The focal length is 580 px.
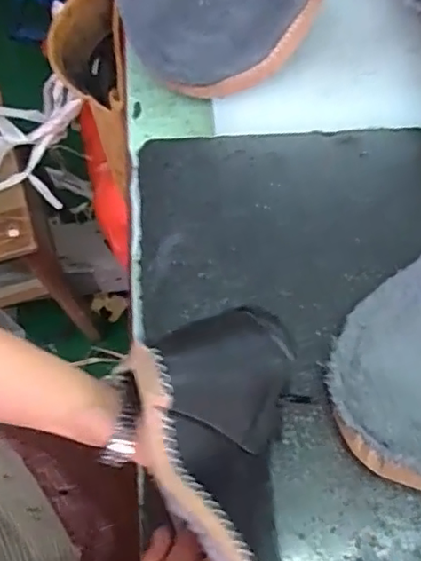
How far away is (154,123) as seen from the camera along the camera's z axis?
61.2 cm

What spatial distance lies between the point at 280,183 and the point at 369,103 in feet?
0.401

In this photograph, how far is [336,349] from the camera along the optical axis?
453mm

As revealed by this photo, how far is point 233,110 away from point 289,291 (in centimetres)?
19.6

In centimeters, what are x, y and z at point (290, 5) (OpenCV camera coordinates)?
(7.7, -25.3, 57.3)

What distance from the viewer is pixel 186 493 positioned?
29.1 cm

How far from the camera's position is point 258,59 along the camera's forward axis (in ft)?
1.871

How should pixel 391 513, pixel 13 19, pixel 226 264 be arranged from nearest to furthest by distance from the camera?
pixel 391 513, pixel 226 264, pixel 13 19

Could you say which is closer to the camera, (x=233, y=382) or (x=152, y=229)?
(x=233, y=382)

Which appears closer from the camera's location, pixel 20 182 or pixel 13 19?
pixel 20 182

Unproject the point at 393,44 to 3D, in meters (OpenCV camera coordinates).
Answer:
(0.181, -0.227, 0.586)

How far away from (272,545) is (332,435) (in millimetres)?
97

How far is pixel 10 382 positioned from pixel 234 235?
9.93 inches

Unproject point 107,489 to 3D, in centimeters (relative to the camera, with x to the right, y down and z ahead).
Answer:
(-10.8, 22.1, 59.9)

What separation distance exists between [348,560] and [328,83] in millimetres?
430

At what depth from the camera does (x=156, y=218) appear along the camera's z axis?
1.759 ft

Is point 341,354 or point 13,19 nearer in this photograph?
point 341,354

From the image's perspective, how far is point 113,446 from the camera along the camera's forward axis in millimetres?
349

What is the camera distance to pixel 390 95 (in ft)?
1.857

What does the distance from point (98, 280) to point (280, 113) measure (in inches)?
25.16

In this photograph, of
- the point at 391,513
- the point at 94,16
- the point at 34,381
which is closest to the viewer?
the point at 34,381

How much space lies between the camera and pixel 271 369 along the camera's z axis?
0.367 metres

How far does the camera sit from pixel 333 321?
0.479m
